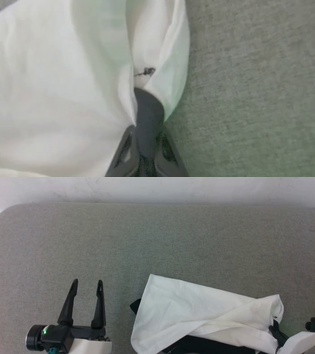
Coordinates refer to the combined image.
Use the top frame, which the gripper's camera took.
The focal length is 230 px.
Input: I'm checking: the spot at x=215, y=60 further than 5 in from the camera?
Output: no
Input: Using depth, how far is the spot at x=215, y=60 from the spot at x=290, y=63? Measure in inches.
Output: That's roughly 1.0 in.
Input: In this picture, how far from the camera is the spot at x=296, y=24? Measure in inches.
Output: 3.4 in from the camera.
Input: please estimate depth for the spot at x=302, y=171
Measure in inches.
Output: Its depth is about 3.1 in.
